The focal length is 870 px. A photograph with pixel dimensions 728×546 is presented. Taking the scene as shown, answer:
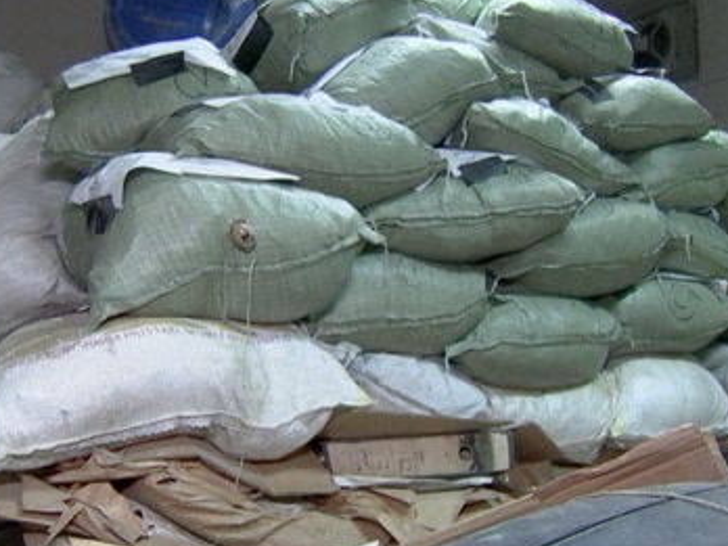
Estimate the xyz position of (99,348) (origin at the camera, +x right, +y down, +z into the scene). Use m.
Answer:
(-0.35, 0.10, 1.15)

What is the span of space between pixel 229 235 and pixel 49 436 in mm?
350

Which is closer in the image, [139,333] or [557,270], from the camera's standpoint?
[139,333]

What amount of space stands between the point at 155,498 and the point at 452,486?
1.70ft

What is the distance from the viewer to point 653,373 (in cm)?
173

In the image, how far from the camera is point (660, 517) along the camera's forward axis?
71 centimetres

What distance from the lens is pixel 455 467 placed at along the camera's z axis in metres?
1.46

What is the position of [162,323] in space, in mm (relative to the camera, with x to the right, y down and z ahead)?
(-277, 69, 1194)

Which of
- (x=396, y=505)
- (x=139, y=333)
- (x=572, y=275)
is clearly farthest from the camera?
(x=572, y=275)

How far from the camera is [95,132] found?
1382 millimetres

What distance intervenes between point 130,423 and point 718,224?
4.78 feet

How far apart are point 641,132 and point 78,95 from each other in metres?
1.12

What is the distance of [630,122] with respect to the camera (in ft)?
5.90

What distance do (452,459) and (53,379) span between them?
0.68 meters

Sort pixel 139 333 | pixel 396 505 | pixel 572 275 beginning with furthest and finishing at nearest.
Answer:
pixel 572 275 > pixel 396 505 > pixel 139 333

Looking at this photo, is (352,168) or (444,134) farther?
(444,134)

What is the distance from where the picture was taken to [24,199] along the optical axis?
146 cm

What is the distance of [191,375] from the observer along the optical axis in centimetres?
116

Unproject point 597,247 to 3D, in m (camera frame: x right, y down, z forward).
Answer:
(0.44, -0.05, 1.64)

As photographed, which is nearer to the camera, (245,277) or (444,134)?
(245,277)

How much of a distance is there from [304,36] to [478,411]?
737 mm

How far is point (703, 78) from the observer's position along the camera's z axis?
360 cm

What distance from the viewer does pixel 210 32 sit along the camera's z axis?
7.44ft
